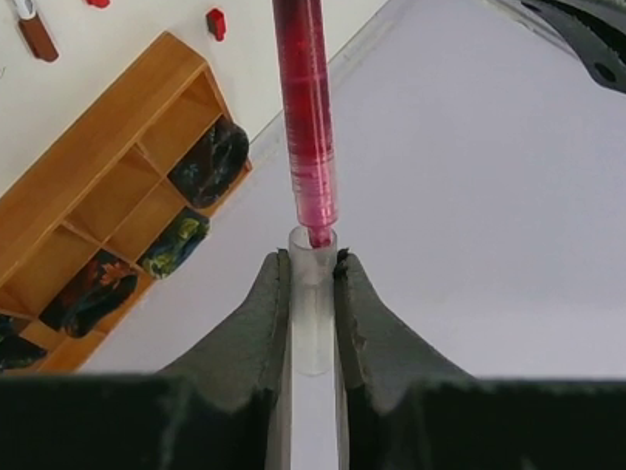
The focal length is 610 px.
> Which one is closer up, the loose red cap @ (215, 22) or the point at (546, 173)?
the loose red cap @ (215, 22)
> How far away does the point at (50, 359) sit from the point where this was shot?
649 millimeters
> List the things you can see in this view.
In view are a gripper, a clear tube-shaped cap, a translucent red pen-like object, a wooden organizer with dark patterned items, small red pieces, a brown-and-silver object and a black object with a hole.
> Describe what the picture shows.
A dark gripper holds a clear tube-shaped cap at the tip of a translucent red pen-like object, with a wooden compartment organizer off to the left.
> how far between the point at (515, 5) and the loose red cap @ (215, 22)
565 millimeters
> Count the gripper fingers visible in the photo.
There are two gripper fingers.
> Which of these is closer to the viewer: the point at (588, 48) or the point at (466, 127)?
the point at (588, 48)
